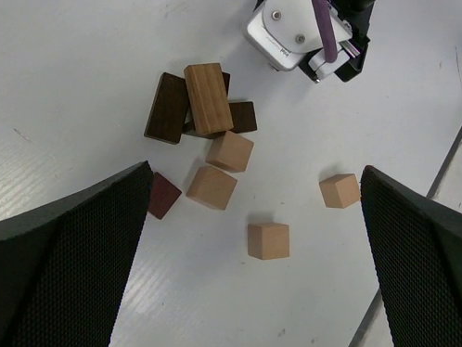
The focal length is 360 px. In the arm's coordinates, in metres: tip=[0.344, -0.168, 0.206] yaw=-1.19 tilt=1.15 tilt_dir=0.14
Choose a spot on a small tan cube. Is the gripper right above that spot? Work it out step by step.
Small tan cube: at (268, 241)
Where the gripper would land: (160, 187)
Gap right in the image ≈ 0.098 m
Gap up in the image ≈ -0.047 m
Image right, in the arm's axes = (cos(yaw), sin(yaw)) = (cos(-1.19), sin(-1.19)) = (0.372, -0.928)
Image up, in the arm's axes = (-sin(yaw), cos(yaw)) = (0.928, 0.372)
Move = gap right × image right + gap up × image up = 0.098 × (0.372, -0.928) + (-0.047) × (0.928, 0.372) = (-0.007, -0.108) m
Goal = tip + move = (0.344, -0.168) + (-0.007, -0.108) = (0.337, -0.276) m
Distance to move = √((-0.007)² + (-0.108)²) = 0.108 m
Lined up (within 0.02 m)? 0.108 ≥ 0.02, so no
